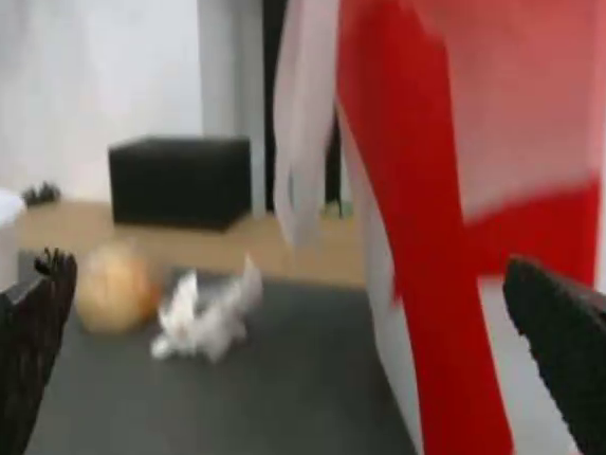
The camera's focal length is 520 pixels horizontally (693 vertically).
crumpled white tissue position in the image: [205, 315]
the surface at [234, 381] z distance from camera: 40.3 cm
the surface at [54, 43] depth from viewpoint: 92.7 cm
